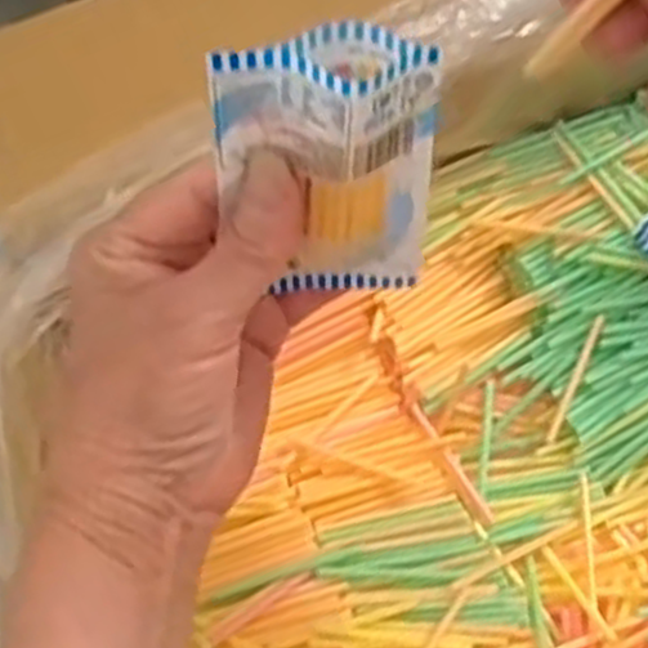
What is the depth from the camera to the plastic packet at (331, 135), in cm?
29.9
